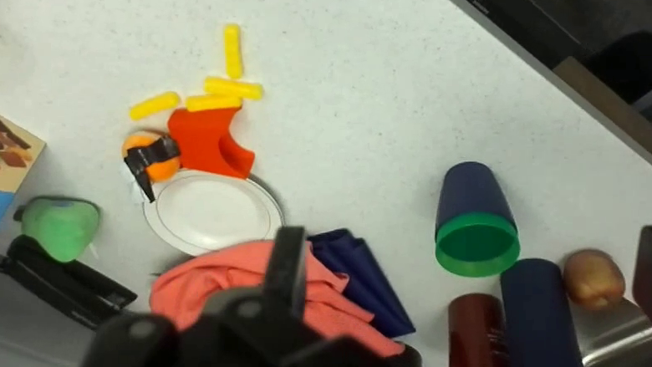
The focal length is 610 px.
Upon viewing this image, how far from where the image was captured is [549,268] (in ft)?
2.295

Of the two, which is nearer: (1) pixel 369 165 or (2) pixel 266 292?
(2) pixel 266 292

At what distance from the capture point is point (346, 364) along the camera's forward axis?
9.2 cm

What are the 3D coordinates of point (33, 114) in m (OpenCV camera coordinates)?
(-0.290, -0.069, 0.620)

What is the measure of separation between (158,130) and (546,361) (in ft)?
1.495

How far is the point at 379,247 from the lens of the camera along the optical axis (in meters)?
0.718

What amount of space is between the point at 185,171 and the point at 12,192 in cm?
15.9

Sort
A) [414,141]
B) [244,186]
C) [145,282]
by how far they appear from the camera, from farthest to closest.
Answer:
1. [145,282]
2. [244,186]
3. [414,141]

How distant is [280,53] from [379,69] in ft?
0.295

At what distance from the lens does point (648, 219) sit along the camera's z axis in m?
0.644

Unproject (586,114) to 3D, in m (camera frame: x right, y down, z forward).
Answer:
(0.242, -0.064, 0.561)

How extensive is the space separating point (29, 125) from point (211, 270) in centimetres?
24.4

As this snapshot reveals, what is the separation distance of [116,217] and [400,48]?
391 millimetres

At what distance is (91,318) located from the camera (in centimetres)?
78.5

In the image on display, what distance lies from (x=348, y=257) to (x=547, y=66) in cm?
29.8

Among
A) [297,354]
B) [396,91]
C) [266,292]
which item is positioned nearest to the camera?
[297,354]

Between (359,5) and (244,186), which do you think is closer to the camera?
(359,5)

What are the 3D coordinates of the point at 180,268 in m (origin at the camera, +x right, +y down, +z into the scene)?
(-0.167, 0.098, 0.714)

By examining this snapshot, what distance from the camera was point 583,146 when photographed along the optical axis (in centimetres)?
58.7

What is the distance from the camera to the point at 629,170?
1.971ft

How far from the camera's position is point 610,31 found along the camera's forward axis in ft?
4.806

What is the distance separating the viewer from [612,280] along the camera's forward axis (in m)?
0.660
